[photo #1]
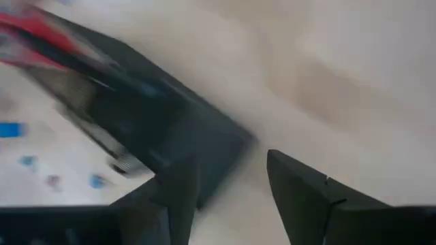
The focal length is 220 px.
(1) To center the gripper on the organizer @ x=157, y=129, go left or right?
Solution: left
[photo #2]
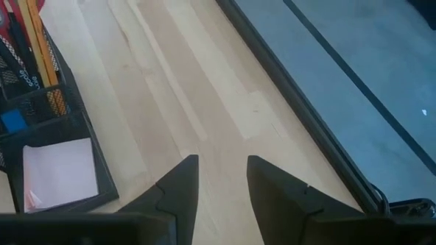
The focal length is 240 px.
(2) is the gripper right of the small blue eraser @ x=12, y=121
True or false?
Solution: true
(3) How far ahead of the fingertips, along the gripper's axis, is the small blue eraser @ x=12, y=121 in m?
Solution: 0.167
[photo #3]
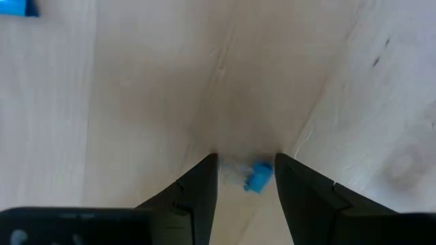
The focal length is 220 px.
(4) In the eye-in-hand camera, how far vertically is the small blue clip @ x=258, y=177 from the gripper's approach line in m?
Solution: down: 0.010
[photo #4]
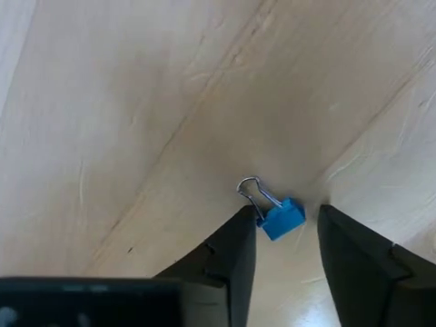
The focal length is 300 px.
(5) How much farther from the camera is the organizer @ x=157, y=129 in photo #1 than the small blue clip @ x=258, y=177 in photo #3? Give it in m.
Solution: 0.129
